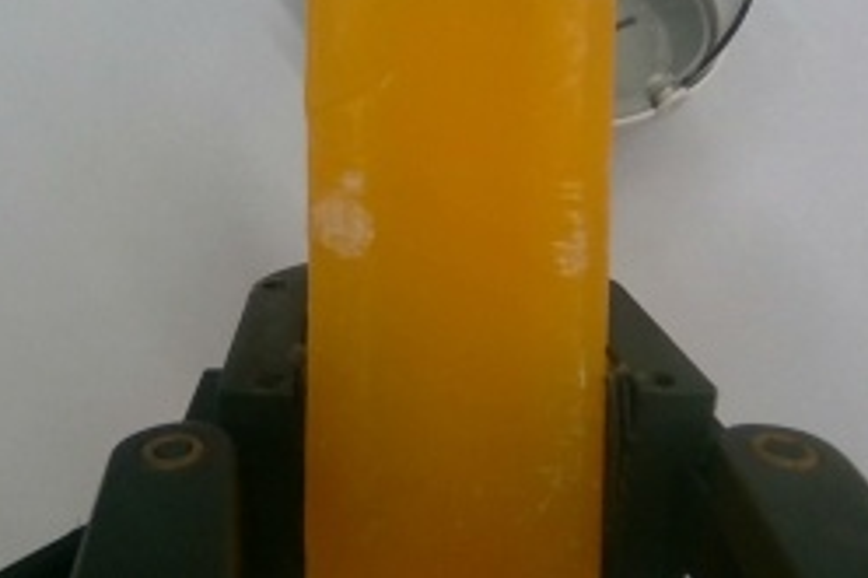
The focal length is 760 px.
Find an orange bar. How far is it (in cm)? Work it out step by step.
Position in the image: (456, 1)
Endpoints: (310, 299), (604, 301)
Span in pixels = √((604 - 310)² + (301 - 299)²) = 294 px
Real span ≈ 3.0 cm
Distance = focal length · real span / span in pixels = 760 · 3.0 / 294 = 7.8 cm
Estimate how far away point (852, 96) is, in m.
0.244
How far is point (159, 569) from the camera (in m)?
0.057
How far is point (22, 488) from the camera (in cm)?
21.4
